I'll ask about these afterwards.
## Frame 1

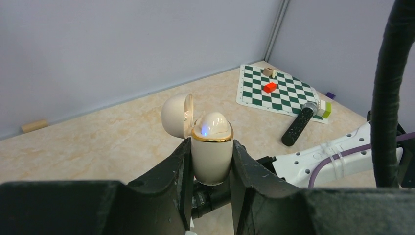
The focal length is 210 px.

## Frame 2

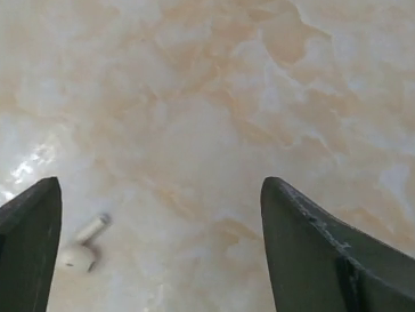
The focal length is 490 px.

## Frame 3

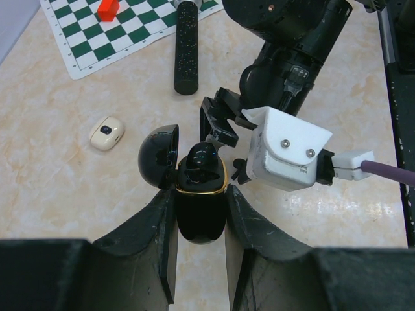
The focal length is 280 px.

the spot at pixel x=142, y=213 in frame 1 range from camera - 4.9 cm.
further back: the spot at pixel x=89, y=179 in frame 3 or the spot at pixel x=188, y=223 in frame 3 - The spot at pixel x=89, y=179 in frame 3.
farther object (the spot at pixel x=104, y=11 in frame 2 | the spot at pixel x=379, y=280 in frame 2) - The spot at pixel x=104, y=11 in frame 2.
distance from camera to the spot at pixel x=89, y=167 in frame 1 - 47.2 cm.
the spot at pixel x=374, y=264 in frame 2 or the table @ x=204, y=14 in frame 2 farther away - The table @ x=204, y=14 in frame 2.
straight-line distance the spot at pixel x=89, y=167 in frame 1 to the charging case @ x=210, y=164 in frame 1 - 46.6 cm.
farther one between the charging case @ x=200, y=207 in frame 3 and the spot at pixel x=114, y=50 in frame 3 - The spot at pixel x=114, y=50 in frame 3.
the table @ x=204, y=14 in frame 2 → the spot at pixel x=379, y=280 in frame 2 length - 21.3 cm.
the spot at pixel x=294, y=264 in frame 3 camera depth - 4.1 cm.
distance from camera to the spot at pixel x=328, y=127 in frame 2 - 24.8 cm.
